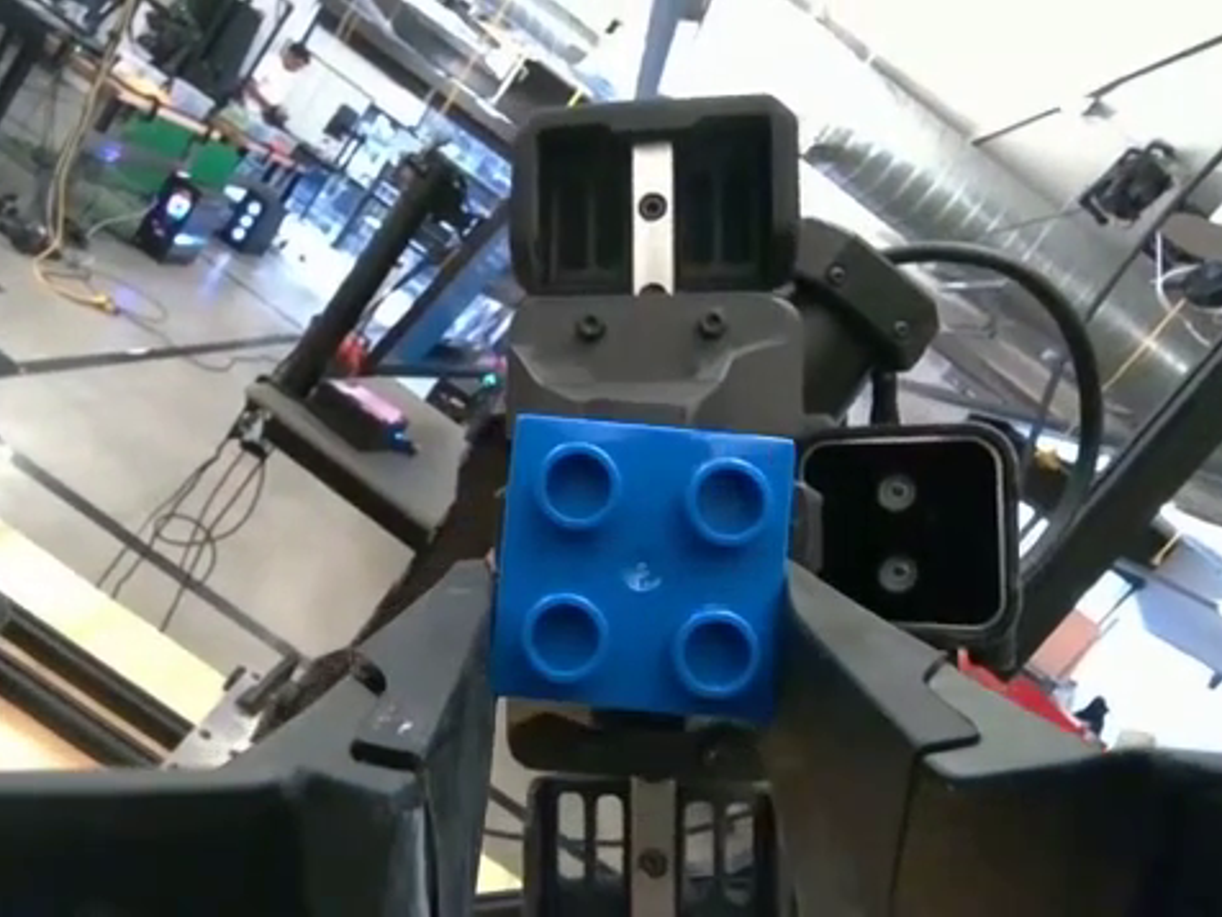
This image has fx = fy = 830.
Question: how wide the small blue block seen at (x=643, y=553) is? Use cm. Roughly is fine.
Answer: 3 cm

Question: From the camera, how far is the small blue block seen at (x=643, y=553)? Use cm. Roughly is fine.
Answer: 9 cm

